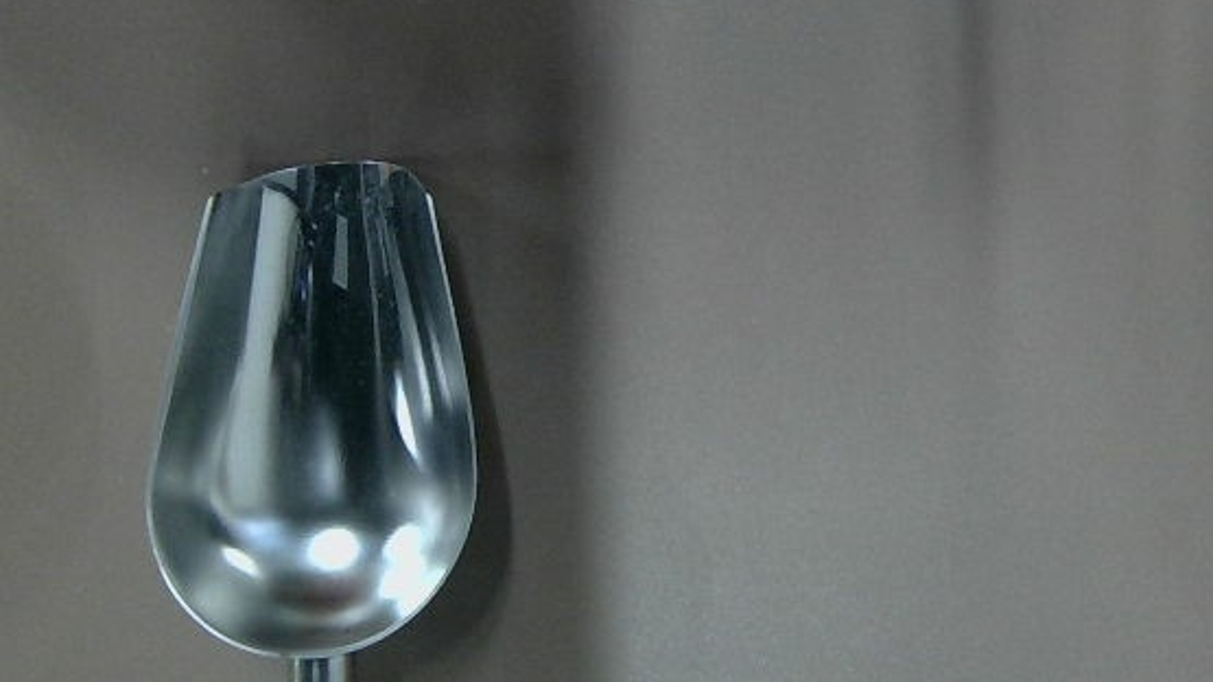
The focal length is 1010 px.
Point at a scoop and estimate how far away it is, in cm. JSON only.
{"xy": [307, 433], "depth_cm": 30.6}
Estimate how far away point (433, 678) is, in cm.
33.9
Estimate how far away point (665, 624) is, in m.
0.34
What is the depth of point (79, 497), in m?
0.34
